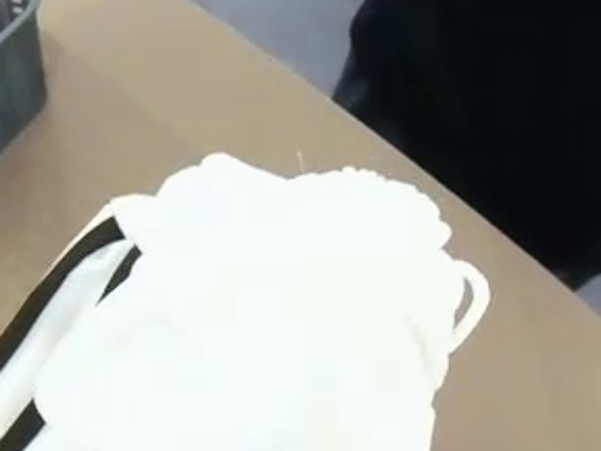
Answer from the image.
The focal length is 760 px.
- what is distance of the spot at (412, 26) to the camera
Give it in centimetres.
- 60.9 cm or so.
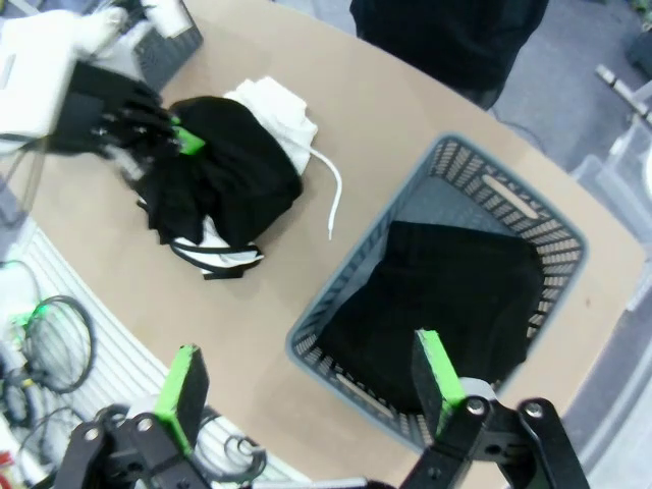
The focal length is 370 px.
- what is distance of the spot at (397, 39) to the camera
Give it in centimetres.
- 57.4 cm or so.
